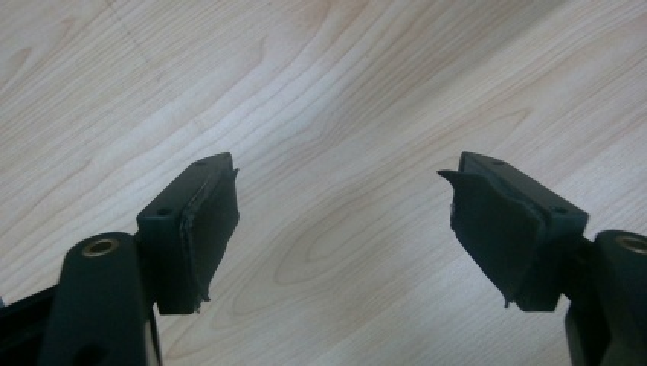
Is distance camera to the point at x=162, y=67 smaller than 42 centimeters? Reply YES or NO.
YES
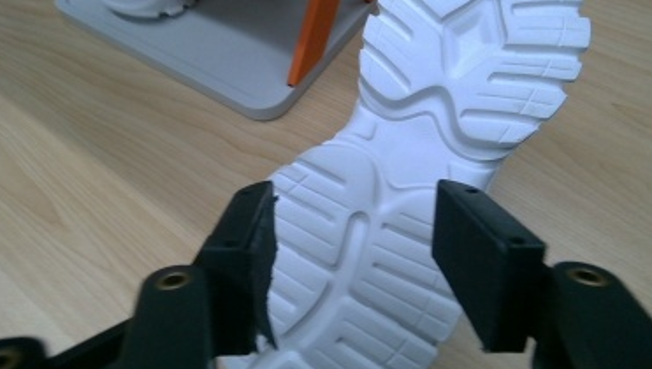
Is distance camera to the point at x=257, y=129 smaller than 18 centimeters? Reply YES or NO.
NO
